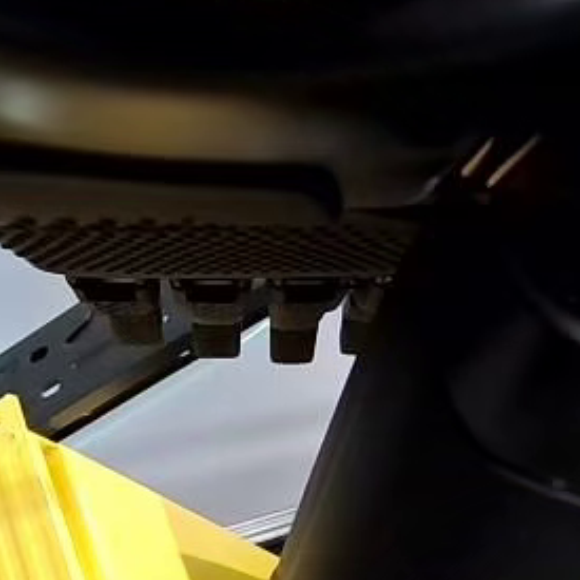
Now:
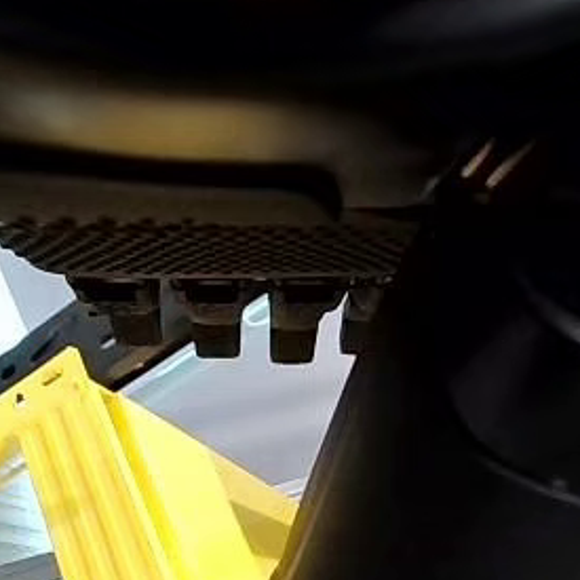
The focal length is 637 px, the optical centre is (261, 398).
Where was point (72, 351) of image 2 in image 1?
[11, 398]
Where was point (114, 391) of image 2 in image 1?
[59, 440]
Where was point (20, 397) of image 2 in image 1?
out of view
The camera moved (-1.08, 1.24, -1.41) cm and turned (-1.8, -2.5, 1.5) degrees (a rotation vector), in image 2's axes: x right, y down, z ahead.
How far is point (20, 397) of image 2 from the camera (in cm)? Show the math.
In image 1: out of view, so can't triangulate
Estimated depth: about 32.5 cm
